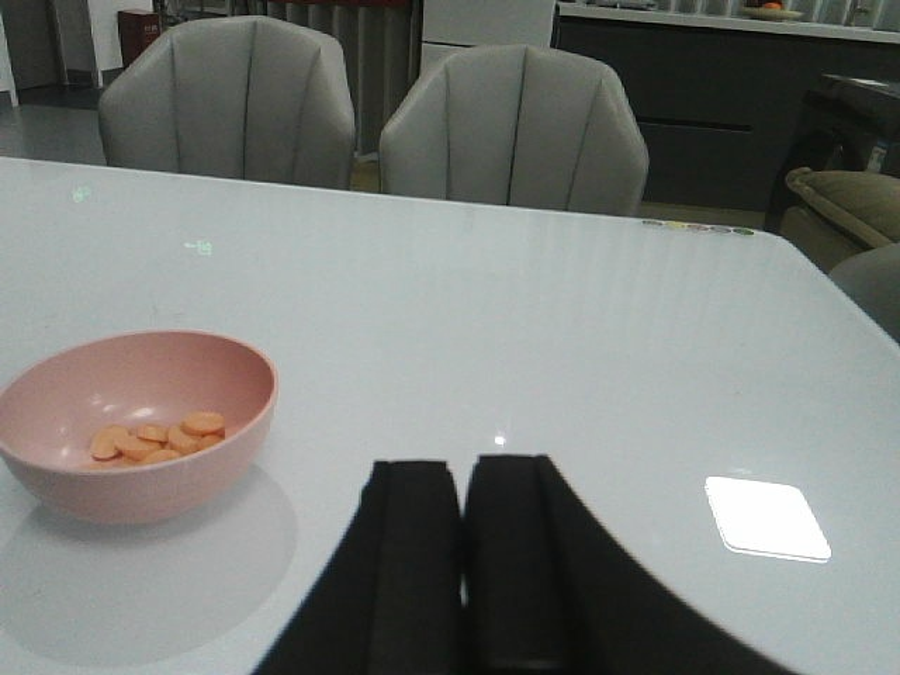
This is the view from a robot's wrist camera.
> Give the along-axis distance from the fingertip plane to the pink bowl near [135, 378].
0.271 meters
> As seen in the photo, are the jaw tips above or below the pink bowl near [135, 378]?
below
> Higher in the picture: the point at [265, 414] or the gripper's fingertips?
the point at [265, 414]
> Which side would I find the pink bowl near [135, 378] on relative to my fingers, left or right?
left
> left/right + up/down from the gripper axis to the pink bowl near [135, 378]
left by 0.187 meters, down by 0.104 meters
